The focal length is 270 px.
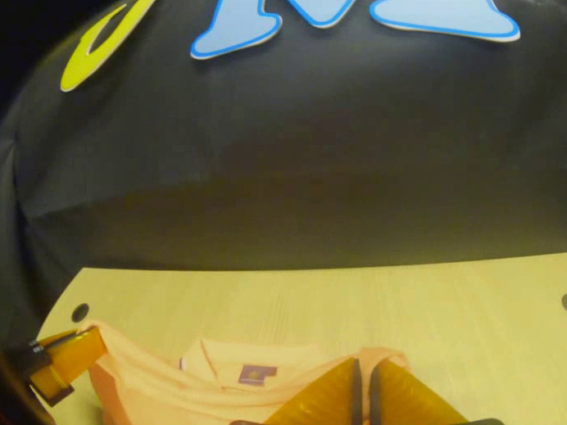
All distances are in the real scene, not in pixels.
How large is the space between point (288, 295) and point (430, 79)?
34.6cm

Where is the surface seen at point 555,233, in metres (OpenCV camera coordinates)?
(0.437, 0.018, 0.254)

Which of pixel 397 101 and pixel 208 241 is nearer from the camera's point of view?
pixel 397 101

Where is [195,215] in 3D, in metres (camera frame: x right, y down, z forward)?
(-0.128, 0.001, 0.363)

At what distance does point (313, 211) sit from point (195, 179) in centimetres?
16.2

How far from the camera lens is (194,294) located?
0.38 meters

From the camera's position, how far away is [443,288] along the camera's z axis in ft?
0.95

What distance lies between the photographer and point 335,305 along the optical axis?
1.021ft

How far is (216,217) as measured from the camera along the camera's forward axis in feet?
1.18

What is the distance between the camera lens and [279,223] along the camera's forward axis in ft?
1.14

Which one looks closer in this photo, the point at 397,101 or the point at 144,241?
the point at 397,101

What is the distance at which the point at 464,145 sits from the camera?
0.764ft

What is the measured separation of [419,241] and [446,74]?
0.25 metres

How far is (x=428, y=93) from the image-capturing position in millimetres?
214

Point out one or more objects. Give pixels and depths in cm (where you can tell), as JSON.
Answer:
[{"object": "light wooden table", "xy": [493, 358], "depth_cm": 17.0}, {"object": "shirt", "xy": [165, 415]}]

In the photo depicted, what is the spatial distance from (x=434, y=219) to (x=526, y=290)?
19.4cm

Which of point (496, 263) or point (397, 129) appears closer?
point (397, 129)

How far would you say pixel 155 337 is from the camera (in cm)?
30.2
